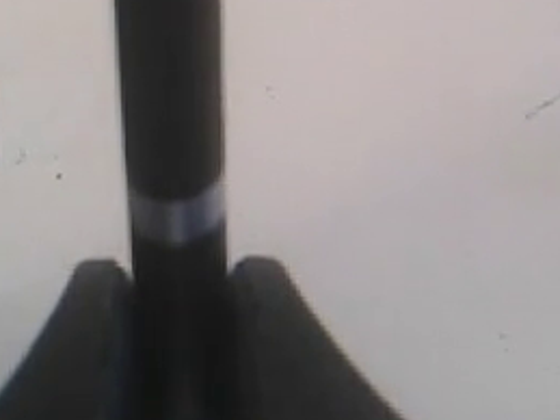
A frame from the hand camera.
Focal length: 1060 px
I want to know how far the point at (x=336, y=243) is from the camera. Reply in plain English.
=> The range from the camera to the point at (x=336, y=243) is 41.8 cm.
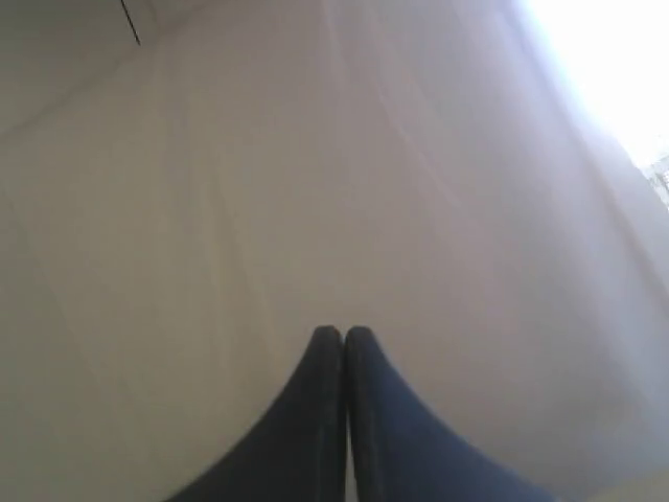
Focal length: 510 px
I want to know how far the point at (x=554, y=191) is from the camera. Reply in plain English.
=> The range from the camera to the point at (x=554, y=191) is 60.8 cm.
